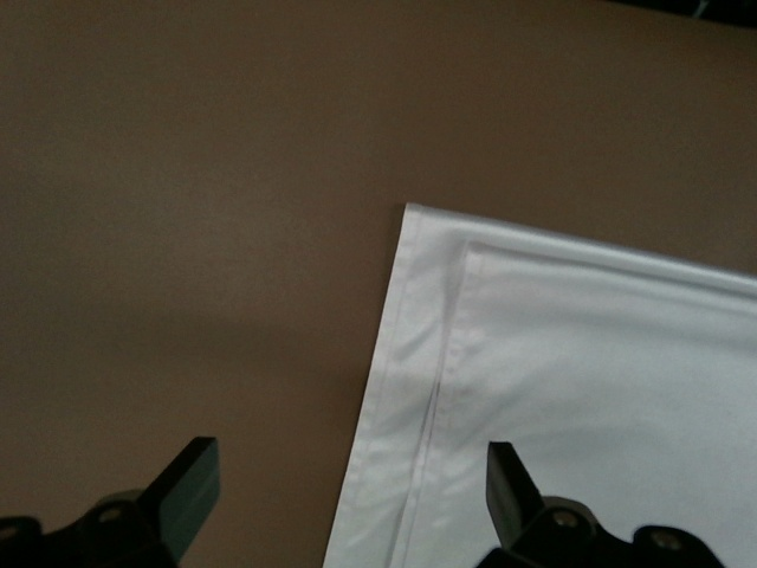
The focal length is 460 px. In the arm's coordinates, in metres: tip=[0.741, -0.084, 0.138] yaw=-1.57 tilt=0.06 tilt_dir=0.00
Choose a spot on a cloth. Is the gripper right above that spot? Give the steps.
Cloth: at (603, 357)
Spot straight below the gripper: (367, 378)
Error right in the picture ≈ 0.156 m
Error up in the picture ≈ 0.011 m
Picture right, in the arm's axes = (cos(yaw), sin(yaw)) = (cos(-1.57), sin(-1.57)) = (0.001, -1.000)
Picture up, in the arm's axes = (-sin(yaw), cos(yaw)) = (1.000, 0.001)
Move = error right · picture right + error up · picture up = 0.156 · (0.001, -1.000) + 0.011 · (1.000, 0.001) = (0.011, -0.156) m
Target = tip + move = (0.741, -0.084) + (0.011, -0.156) = (0.752, -0.240) m
Distance to move = √(0.011² + (-0.156)²) = 0.156 m
Lined up (within 0.02 m)? 0.156 ≥ 0.02, so no
